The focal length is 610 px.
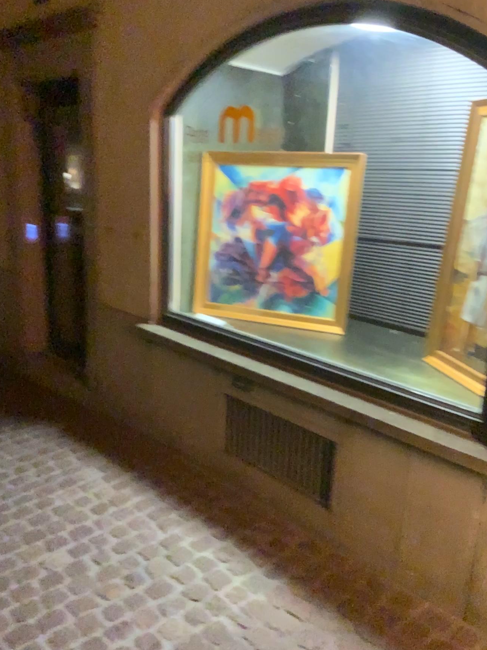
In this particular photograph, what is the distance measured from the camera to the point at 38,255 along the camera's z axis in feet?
14.8

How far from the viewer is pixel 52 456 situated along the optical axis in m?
3.32

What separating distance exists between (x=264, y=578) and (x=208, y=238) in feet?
6.04

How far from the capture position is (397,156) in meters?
3.15

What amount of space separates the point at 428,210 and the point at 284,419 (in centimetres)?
132

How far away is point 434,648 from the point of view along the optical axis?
79.7 inches

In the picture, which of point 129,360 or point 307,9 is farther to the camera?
point 129,360

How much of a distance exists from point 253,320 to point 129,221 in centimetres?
89

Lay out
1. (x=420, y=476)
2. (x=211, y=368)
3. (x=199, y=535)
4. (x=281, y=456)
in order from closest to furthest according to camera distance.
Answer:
(x=420, y=476) < (x=199, y=535) < (x=281, y=456) < (x=211, y=368)

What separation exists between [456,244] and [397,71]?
112 cm

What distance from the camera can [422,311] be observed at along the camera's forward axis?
10.3 feet

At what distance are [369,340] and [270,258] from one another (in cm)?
71

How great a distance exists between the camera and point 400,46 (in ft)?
10.0

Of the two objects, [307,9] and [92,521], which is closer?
[307,9]

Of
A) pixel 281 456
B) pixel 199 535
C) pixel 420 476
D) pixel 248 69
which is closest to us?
pixel 420 476

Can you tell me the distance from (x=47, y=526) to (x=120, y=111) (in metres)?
2.17

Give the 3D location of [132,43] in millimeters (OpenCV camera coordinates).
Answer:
(-584, -1471, 3152)

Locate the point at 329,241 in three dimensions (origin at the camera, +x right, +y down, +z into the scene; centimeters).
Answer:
(45, -43, 313)

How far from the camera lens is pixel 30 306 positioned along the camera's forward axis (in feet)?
15.0

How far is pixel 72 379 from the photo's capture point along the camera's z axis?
170 inches

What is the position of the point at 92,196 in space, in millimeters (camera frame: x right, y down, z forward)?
(-899, -765, 3594)

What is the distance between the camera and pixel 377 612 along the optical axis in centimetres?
217
